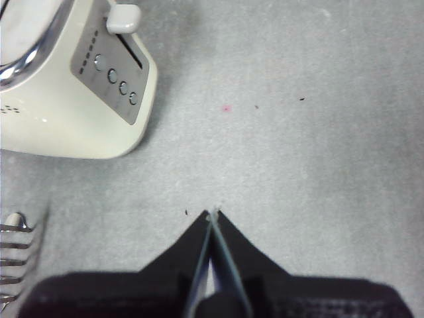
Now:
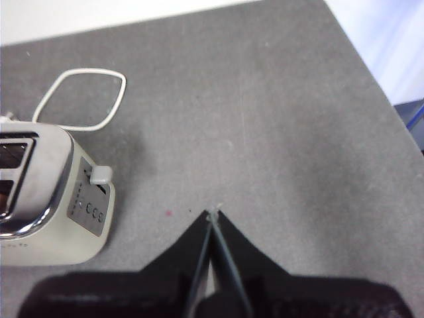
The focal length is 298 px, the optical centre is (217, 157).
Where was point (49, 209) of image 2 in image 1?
[37, 50]
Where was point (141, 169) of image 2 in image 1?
[194, 48]
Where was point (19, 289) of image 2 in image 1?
[43, 183]
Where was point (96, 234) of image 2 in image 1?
[127, 120]
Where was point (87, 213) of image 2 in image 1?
[110, 83]
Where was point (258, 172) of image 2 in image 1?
[368, 56]
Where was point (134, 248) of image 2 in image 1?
[178, 148]
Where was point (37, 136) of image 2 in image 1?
out of view
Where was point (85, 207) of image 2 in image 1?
[105, 72]
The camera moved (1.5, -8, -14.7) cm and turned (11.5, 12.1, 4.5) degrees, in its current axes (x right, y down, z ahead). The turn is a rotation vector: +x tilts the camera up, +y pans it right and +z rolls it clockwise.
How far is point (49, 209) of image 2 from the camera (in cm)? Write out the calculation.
Same point in image 1: (37, 50)
Lens distortion: small
Without the rotation = (37, 50) rotated by (-11.5, -12.1, -4.5) degrees = (-57, 120)
Parallax in x = -57 - 49 = -106 px
Pixels from centre = -57 - 217 = -274 px
Depth = (focal length * move right - pixels from centre * move ahead) / parallax = (298 * 1.5 - (-274) * (-14.7)) / (-106) = (447 - 4027.8) / (-106) = -3580.8 / (-106) = 33.8 cm
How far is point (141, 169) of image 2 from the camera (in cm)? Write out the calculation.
Same point in image 1: (194, 48)
Lens distortion: small
Without the rotation = (194, 48) rotated by (-11.5, -12.1, -4.5) degrees = (125, 114)
Parallax in y = 114 - 169 = -55 px
Pixels from centre = 114 - 157 = -43 px
Depth = (focal length * move down - pixels from centre * move ahead) / parallax = (298 * (-8) - (-43) * (-14.7)) / (-55) = (-2384 - 632.1) / (-55) = -3016.1 / (-55) = 54.8 cm
